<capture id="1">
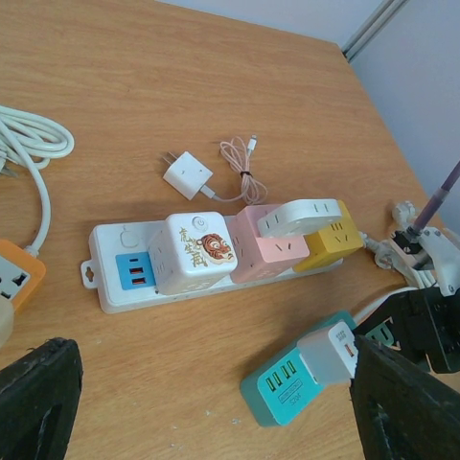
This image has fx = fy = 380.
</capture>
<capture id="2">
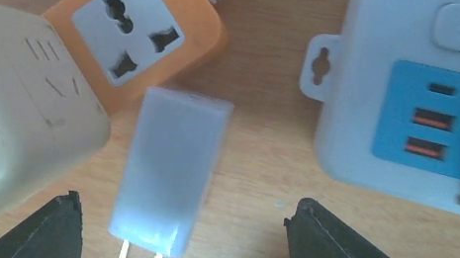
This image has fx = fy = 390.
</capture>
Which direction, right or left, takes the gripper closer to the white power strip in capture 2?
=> Right
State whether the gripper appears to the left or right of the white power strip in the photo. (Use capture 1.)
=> Right
